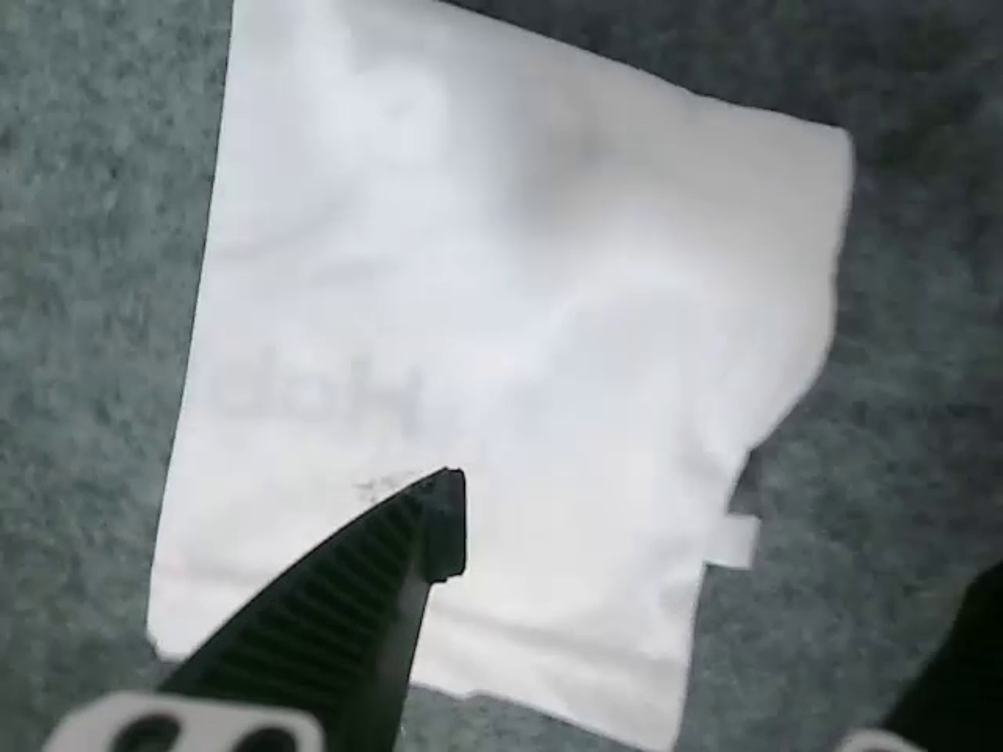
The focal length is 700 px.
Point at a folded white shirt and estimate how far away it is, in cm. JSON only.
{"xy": [517, 300], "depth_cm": 18.5}
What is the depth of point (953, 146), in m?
0.164
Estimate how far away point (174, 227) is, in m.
0.186
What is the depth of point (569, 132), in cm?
17.1
